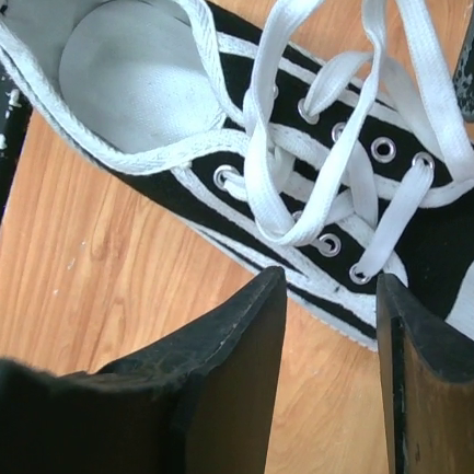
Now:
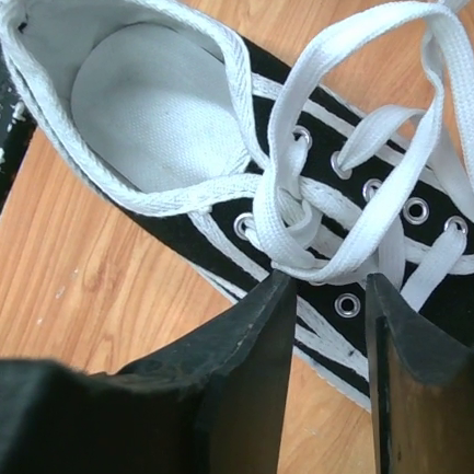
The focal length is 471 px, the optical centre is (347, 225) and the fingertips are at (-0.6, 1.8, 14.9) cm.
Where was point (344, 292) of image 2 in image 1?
[325, 233]
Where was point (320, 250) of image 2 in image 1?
[295, 195]
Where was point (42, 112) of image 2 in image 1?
[31, 88]
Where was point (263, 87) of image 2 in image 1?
[228, 44]
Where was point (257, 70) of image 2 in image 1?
[221, 29]
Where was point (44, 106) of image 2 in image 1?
[32, 82]
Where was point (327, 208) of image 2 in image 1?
[298, 150]
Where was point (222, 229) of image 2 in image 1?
[203, 182]
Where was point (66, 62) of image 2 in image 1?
[50, 43]
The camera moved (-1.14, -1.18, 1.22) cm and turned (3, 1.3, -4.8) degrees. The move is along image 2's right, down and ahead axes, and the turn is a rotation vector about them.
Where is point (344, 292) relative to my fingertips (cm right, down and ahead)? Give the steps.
Same point in image 1: (325, 233)
Lens distortion: small
With the camera's turn undone = (325, 233) rotated by (-3, -1.3, 4.8) degrees = (313, 255)
Shift in y = 255 - 292 = -37 px
Pixels from centre = 255 - 225 = 30 px
Depth = (focal length * move down - pixels from centre * move ahead) / shift = (471 * (-1.18) - 30 * 1.22) / (-37) = (-555.78 - 36.6) / (-37) = -592.38 / (-37) = 16.0 cm
Right of the camera = (x - centre x) * depth / focal length = (344 - 347) * 16.0 / 471 = -0.1 cm
Down from the camera = (y - centre y) * depth / focal length = (292 - 225) * 16.0 / 471 = 2.3 cm
From the fingertips = (right, down, depth) - fingertips = (-0.1, 2.3, 16.0) - (-0.6, 1.8, 14.9) = (0.5, 0.5, 1.1) cm
Would closing now pinch that exact spot? maybe
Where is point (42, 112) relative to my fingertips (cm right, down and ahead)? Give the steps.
Same point in image 1: (31, 88)
Lens distortion: small
With the camera's turn undone = (31, 88) rotated by (-3, -1.3, 4.8) degrees = (32, 86)
Shift in y = 86 - 112 = -26 px
Pixels from centre = 86 - 225 = -139 px
Depth = (focal length * move down - pixels from centre * move ahead) / shift = (471 * (-1.18) - (-139) * 1.22) / (-26) = (-555.78 - (-169.58)) / (-26) = -386.2 / (-26) = 14.9 cm
Right of the camera = (x - centre x) * depth / focal length = (42 - 347) * 14.9 / 471 = -9.6 cm
Down from the camera = (y - centre y) * depth / focal length = (112 - 225) * 14.9 / 471 = -3.6 cm
From the fingertips = (right, down, depth) - fingertips = (-9.6, -3.6, 14.9) - (-0.6, 1.8, 14.9) = (-9.0, -5.4, 0.0) cm
Would closing now pinch that exact spot? no
